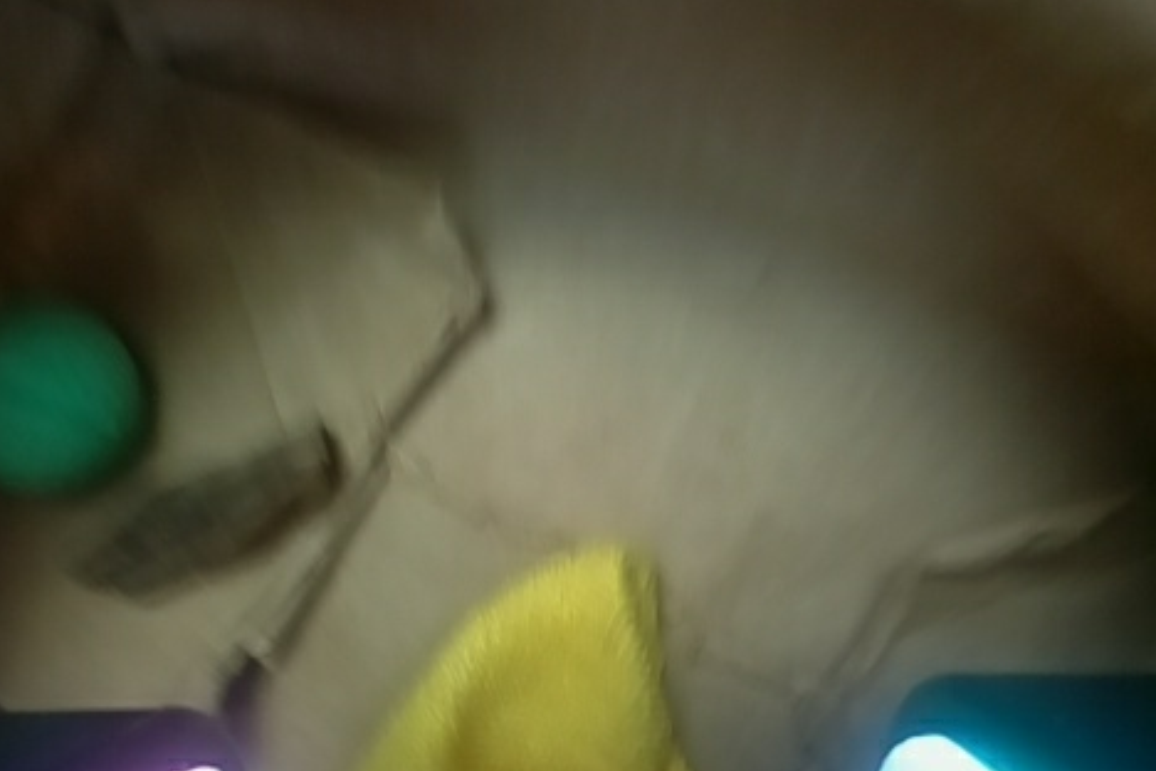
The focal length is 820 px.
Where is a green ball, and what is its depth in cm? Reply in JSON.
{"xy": [45, 389], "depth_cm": 15.3}
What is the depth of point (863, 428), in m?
0.156
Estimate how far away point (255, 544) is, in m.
0.169
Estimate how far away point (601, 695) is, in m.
0.141
